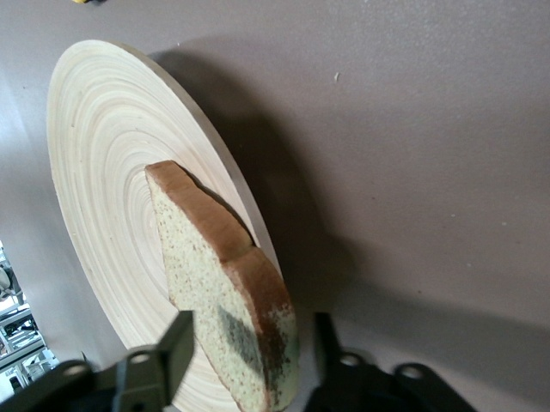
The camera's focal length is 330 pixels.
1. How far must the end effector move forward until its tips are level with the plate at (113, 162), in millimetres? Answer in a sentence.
Along the gripper's pointing direction, the plate at (113, 162) lies ahead of the fingertips by 120 millimetres.
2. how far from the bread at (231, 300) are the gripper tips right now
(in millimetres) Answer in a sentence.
The bread at (231, 300) lies roughly 32 millimetres from the fingertips.
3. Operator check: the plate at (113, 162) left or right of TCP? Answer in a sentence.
Compared with the jaws, the plate at (113, 162) is off to the left.
